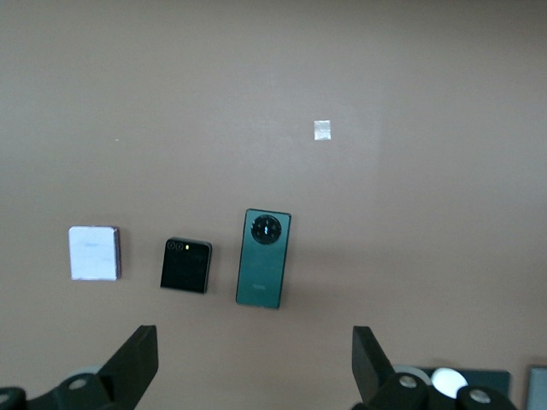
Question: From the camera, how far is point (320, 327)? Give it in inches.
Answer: 21.4 in

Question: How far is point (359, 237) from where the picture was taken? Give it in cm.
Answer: 53.0 cm

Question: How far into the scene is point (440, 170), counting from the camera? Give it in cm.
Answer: 51.8 cm

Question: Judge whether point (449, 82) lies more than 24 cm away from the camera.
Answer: Yes

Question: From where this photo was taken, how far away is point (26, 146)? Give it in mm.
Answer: 525 mm

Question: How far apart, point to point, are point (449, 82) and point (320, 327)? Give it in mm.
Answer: 437 mm

